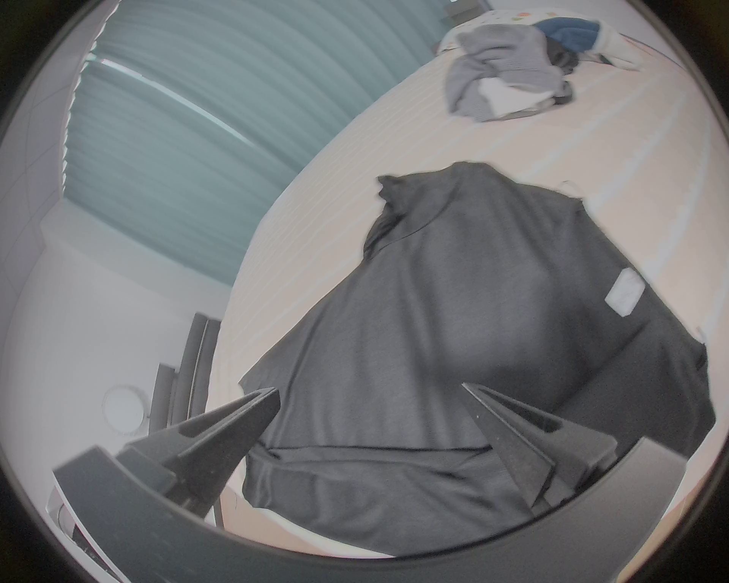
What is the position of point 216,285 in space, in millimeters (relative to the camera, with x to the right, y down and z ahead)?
(-1799, -74, 2059)

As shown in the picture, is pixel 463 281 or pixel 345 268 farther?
pixel 345 268

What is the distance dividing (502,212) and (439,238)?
0.072 metres

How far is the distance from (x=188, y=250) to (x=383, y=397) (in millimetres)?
2393

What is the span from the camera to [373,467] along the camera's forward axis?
0.149 m

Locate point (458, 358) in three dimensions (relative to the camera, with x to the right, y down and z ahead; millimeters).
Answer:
(76, 54, 146)

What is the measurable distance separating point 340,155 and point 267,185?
1011 millimetres

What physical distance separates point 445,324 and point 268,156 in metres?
1.584

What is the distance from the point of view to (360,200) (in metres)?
0.368

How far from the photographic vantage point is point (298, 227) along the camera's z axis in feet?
1.861

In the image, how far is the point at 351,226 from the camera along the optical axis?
34.8 centimetres

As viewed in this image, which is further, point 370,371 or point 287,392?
point 287,392

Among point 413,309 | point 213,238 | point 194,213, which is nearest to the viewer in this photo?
point 413,309

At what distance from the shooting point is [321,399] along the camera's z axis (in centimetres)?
22.6

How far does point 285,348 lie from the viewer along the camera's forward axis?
33.7 centimetres

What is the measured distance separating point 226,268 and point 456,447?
2488mm

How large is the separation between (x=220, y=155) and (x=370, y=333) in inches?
65.98

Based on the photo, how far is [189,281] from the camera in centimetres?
177.1

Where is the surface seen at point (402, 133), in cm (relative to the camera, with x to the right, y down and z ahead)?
(9.0, -36.9, 37.9)

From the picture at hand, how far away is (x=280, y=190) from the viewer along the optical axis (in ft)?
4.513

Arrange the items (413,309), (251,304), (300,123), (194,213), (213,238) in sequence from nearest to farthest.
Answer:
(413,309) < (251,304) < (300,123) < (194,213) < (213,238)

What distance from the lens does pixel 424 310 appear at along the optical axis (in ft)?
0.607

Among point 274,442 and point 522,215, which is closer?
point 522,215
